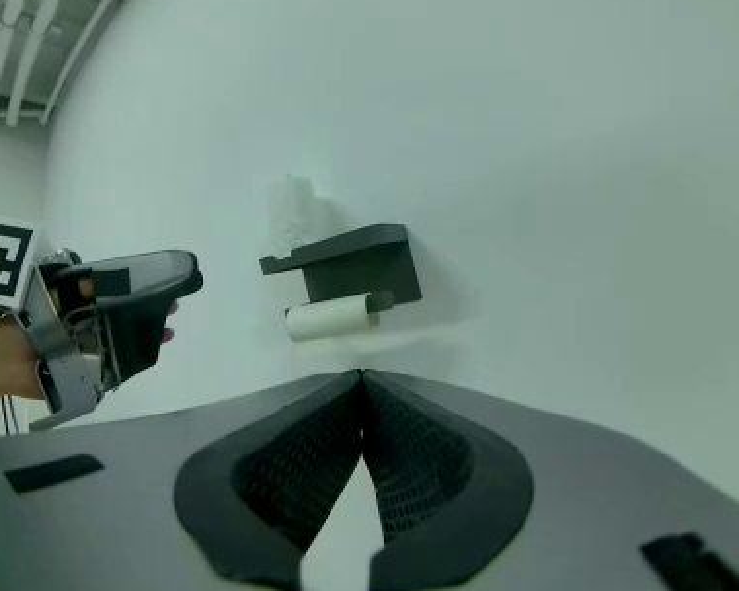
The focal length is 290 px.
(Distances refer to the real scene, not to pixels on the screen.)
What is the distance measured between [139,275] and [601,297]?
43.8 cm

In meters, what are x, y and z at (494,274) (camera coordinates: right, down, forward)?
(0.145, -0.021, 0.330)

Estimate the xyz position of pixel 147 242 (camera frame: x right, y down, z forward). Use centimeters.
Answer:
(-56.0, -10.9, 62.9)

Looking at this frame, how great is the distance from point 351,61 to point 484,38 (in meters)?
0.195

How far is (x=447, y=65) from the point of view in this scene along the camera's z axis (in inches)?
11.75

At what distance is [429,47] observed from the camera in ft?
0.987

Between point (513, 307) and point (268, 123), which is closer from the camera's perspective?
point (513, 307)

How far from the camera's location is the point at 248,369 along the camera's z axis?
524 mm

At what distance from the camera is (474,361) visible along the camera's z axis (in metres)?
0.358

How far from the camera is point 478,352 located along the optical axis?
354 mm

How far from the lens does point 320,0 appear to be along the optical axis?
1.131 ft

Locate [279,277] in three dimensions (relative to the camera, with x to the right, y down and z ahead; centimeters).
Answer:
(-14.3, -2.5, 45.9)

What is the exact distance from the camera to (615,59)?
216 mm

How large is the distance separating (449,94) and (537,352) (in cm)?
33.3

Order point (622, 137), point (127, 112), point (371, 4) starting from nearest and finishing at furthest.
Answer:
point (622, 137), point (371, 4), point (127, 112)

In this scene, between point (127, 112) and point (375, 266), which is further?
point (127, 112)

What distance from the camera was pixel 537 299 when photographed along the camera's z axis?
0.315 metres

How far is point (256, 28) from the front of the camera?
15.94 inches

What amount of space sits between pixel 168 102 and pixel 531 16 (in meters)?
0.789

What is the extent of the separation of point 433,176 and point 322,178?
163mm

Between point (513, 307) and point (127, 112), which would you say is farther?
point (127, 112)

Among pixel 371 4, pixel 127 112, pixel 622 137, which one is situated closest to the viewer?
pixel 622 137

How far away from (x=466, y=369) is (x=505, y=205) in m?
0.204
